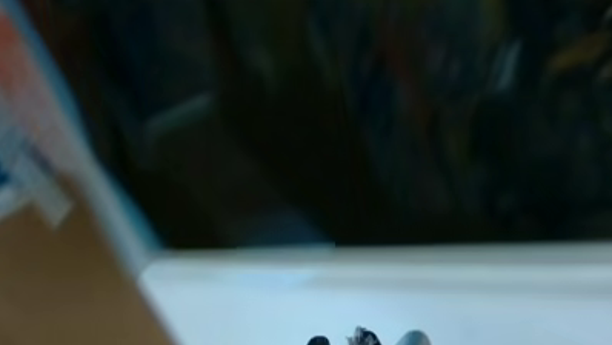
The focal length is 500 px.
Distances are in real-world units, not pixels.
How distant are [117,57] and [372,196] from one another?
67.3 cm

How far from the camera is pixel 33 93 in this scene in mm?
872

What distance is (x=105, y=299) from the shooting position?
3.217 feet

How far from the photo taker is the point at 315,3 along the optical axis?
1106 millimetres

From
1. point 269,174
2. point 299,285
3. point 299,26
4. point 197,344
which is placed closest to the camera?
point 299,285

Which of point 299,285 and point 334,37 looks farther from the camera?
point 334,37

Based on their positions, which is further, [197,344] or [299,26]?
[299,26]

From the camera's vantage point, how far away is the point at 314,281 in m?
0.671

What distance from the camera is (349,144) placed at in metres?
1.219

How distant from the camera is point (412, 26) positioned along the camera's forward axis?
1120mm

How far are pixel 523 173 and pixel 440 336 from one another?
25.82 inches

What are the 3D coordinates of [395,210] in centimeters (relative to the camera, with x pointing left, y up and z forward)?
(-23.6, -9.9, 129.0)

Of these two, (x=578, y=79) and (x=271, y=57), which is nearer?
(x=578, y=79)

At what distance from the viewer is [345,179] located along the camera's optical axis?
123.6 cm

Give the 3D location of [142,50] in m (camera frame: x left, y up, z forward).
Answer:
(0.351, 0.262, 1.112)

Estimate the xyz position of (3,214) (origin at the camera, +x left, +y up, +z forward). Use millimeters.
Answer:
(520, -74, 879)

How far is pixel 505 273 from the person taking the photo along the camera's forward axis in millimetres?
494

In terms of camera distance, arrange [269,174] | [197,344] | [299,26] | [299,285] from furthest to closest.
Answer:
[269,174]
[299,26]
[197,344]
[299,285]

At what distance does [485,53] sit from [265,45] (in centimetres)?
47.7

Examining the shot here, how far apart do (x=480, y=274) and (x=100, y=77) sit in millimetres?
927

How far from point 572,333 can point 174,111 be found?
0.927 m

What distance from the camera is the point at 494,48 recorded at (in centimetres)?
104.9

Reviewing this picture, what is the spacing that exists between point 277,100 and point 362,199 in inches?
12.84
